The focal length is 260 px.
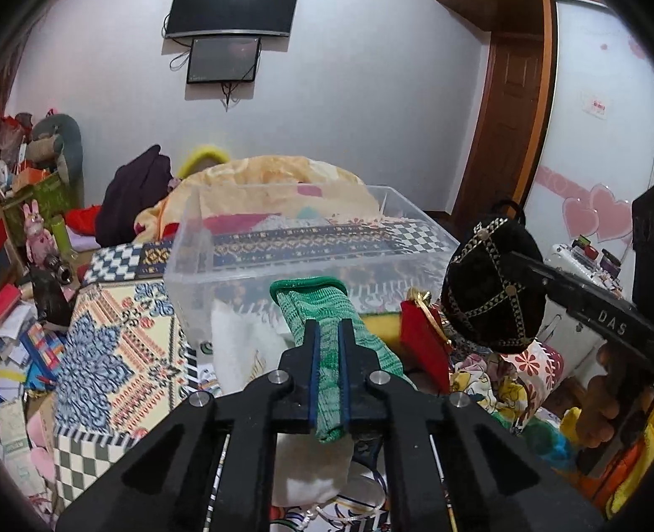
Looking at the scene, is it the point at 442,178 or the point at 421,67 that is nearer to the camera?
the point at 421,67

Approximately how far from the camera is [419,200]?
2160 millimetres

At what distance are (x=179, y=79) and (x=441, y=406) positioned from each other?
1672mm

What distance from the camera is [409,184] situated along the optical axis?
2012 mm

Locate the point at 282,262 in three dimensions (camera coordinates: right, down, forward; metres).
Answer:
(-0.050, -0.004, 0.289)

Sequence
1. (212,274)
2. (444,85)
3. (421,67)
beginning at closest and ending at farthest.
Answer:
(212,274) → (421,67) → (444,85)

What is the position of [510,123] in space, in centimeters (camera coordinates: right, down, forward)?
(146.7, -113.6, 143.7)

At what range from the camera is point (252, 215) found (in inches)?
11.80

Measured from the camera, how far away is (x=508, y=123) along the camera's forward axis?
144.6 cm

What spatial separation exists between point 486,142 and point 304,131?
1557 millimetres

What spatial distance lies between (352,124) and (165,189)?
130.0cm

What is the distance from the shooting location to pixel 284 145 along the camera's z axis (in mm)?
1487

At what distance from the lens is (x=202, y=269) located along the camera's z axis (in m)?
0.23

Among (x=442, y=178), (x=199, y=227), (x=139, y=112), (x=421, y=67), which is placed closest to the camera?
(x=199, y=227)

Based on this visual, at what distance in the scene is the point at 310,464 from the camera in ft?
0.32

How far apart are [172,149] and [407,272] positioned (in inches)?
61.92

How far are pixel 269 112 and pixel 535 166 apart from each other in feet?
5.02

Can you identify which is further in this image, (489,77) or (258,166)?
(489,77)

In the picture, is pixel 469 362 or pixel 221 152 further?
pixel 221 152

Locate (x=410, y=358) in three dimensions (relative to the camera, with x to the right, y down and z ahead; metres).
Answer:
(0.070, 0.077, 0.197)

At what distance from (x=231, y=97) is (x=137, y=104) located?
588mm

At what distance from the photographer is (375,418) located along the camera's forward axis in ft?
0.21

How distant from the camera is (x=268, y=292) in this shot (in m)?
0.17
